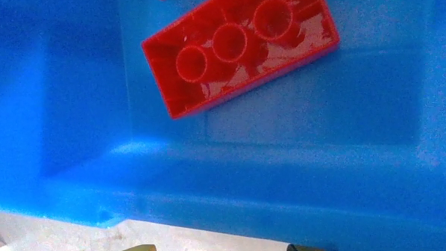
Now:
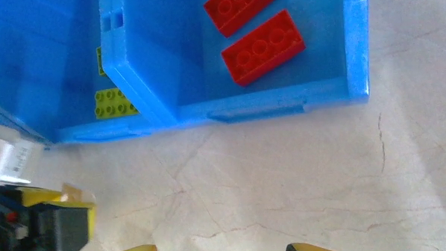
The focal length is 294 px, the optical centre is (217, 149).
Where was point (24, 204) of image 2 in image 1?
out of view
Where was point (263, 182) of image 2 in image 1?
[259, 241]
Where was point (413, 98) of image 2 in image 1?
out of view
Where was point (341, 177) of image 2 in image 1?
out of view
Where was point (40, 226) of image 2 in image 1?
out of view
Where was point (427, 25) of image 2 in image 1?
out of view
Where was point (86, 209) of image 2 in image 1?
out of view
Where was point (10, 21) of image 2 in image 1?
out of view
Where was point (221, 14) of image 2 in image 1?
out of view
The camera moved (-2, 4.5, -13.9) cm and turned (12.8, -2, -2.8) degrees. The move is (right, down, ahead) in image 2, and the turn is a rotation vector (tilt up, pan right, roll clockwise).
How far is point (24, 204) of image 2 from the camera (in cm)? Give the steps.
Match in image 1: out of view, so can't triangulate
Depth ~ 27.8 cm
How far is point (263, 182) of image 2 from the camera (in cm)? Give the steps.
Match in image 1: (259, 241)
Lens distortion: small
Corrected for the turn = (259, 241) rotated by (-12.8, 2, 2.8) degrees = (268, 323)
Parallax in y = 323 - 182 = 141 px
Pixels from centre = 323 - 149 = 174 px
Depth = (focal length * move down - pixels from centre * move ahead) / parallax = (294 * 4.5 - 174 * (-13.9)) / 141 = (1323 - (-2418.6)) / 141 = 3741.6 / 141 = 26.5 cm
